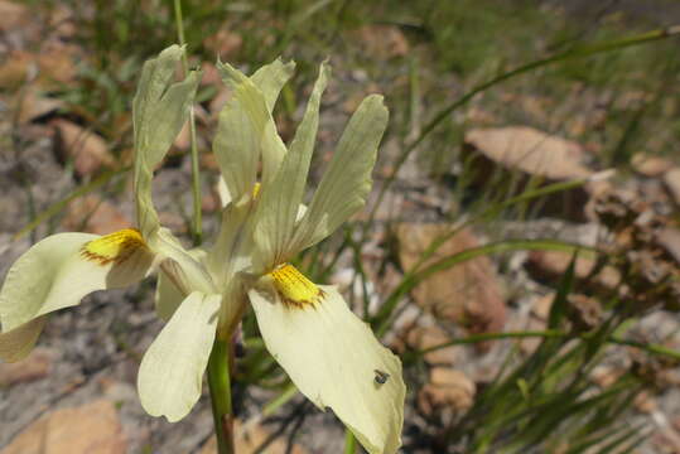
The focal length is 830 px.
(1) What is the distance between the camera and the rock at 531,164? Report lengths in centimetres.
Solution: Roughly 43.1 centimetres.
(2) Tell me the distance from the viewpoint to the point at 379,112. Report lengths in centimetres.
Solution: Roughly 15.6 centimetres.
(3) From where this photo was taken, how far away is the point at 51,145? Report lengths in centimetres.
Solution: Roughly 35.9 centimetres.
(4) whats closer to the camera the point at 444,362 or the point at 27,124
Solution: The point at 444,362.
